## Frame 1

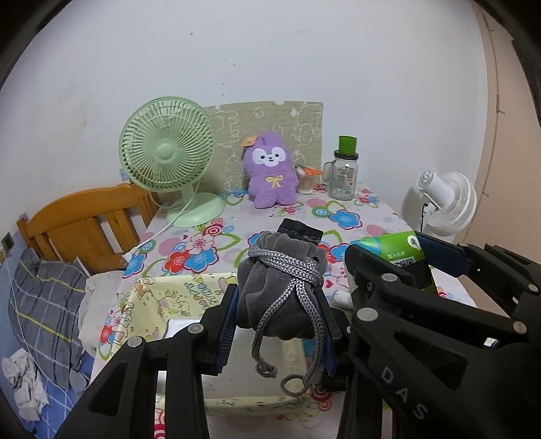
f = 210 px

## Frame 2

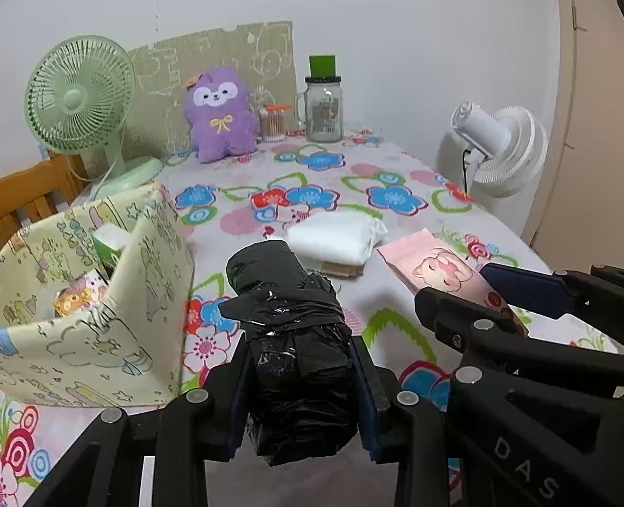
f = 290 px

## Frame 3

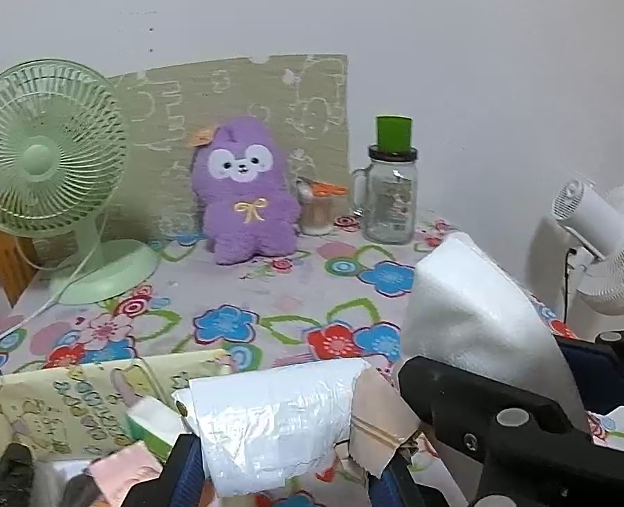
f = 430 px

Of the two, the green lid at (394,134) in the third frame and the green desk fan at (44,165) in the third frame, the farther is the green lid.
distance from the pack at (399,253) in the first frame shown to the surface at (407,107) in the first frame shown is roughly 80.2 cm
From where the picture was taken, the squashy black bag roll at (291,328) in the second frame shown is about 10.1 cm away.
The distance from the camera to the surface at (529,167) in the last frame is 80.7 cm.
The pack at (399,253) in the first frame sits 11.5 cm from the camera.
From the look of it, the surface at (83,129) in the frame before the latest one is 34.0 cm from the camera.
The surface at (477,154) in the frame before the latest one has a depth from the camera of 67.4 cm.
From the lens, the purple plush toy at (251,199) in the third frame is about 58.1 cm away.
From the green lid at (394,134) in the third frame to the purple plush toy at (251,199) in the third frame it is 22.0 cm.
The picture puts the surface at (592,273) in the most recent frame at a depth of 73.6 cm.
